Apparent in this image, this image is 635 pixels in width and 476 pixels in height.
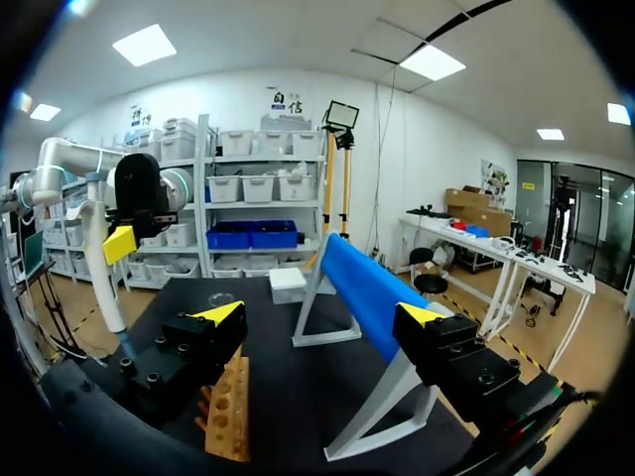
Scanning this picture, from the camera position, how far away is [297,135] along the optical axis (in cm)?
175.5

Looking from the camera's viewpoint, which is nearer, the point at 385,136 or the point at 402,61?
the point at 402,61

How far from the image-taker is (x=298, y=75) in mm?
2061

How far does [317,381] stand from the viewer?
0.328m

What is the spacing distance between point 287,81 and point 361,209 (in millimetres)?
1888

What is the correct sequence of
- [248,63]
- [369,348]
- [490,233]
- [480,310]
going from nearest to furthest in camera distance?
1. [369,348]
2. [480,310]
3. [248,63]
4. [490,233]

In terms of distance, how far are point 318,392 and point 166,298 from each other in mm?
574

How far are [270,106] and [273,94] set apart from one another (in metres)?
0.168

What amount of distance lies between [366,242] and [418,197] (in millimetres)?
1038

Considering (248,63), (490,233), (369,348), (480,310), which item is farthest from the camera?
(490,233)

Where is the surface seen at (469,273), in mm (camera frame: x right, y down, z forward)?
(2178, 613, 2477)

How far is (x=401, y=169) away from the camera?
104.32 inches

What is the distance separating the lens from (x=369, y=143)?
2.466 m

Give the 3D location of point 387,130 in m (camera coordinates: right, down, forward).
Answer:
(0.884, -1.361, 2.488)

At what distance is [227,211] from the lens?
222.4 cm

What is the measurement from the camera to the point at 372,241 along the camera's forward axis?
2.755m

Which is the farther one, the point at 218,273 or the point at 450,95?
the point at 450,95

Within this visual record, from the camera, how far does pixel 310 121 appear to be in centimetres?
222.7

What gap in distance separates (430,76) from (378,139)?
1165 mm

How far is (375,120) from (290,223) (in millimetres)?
1735

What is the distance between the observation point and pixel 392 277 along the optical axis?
0.655 feet

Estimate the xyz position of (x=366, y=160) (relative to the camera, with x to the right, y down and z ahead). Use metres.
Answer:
(0.568, -0.903, 2.503)

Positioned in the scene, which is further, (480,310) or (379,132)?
(379,132)
